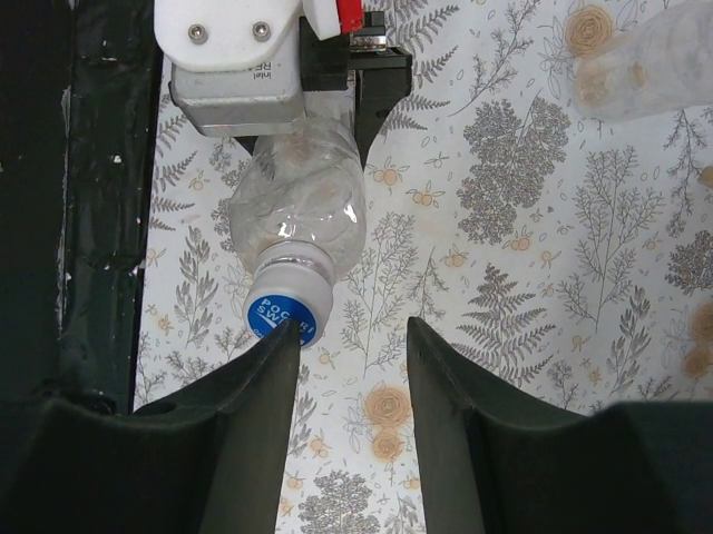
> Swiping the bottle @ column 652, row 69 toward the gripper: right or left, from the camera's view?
left
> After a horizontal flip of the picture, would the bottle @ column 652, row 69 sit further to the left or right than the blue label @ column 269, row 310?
left
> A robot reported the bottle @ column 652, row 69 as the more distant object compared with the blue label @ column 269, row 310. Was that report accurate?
yes
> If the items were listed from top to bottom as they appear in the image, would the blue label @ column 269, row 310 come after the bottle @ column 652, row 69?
yes
